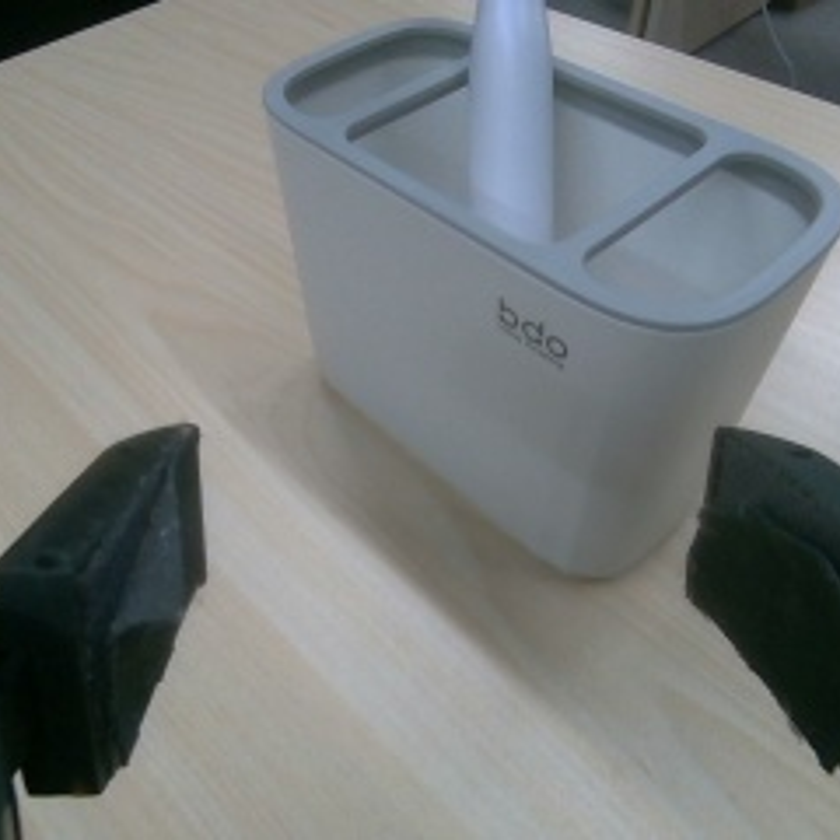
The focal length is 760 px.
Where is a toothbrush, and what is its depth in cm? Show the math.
Location: (512, 40)
Opposite edges: (474, 120), (551, 120)
Apparent size = 551 - 474 = 77 px
Real size ≈ 2.1 cm
Depth = focal length · real size / apparent size = 760 · 2.1 / 77 = 20.7 cm
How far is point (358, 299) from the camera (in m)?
0.227
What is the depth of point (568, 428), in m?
0.183
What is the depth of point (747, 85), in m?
0.432
